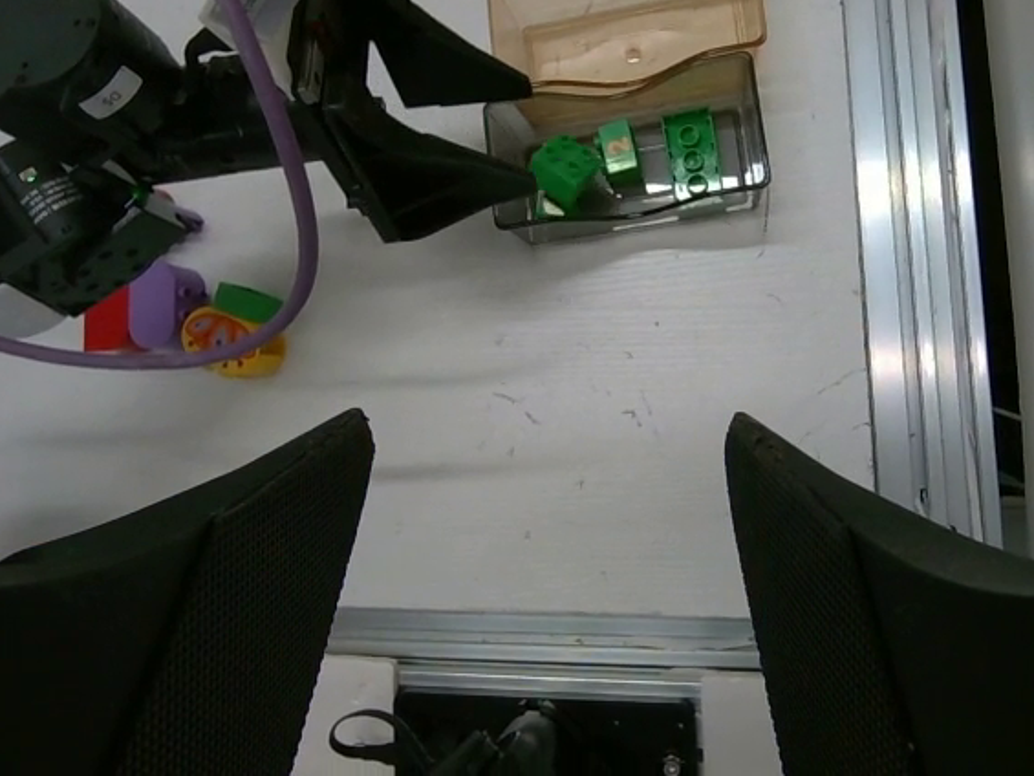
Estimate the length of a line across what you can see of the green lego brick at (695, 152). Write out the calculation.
True span ≈ 3.0 cm
Edges: (670, 157), (717, 148)
Span in the image = sqrt((717 - 670)^2 + (157 - 148)^2) = 48 px
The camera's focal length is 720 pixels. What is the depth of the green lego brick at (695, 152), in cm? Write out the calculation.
Distance = focal length * true span / span in the image = 720 * 3.0 / 48 = 45.0 cm
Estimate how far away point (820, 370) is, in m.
0.445
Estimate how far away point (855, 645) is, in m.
0.081
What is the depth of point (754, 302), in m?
0.455
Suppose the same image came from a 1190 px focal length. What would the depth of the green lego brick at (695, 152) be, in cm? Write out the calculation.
Distance = focal length * true span / span in the image = 1190 * 3.0 / 48 = 74.4 cm
